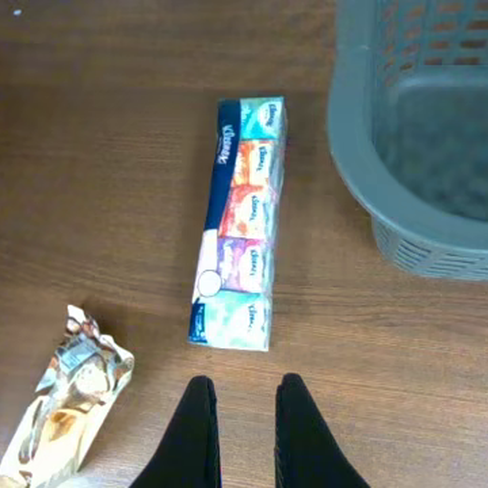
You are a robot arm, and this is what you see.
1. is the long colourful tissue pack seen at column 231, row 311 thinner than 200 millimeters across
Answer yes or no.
yes
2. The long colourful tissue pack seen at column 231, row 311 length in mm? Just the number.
263
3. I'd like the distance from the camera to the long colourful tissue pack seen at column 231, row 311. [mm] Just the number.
421
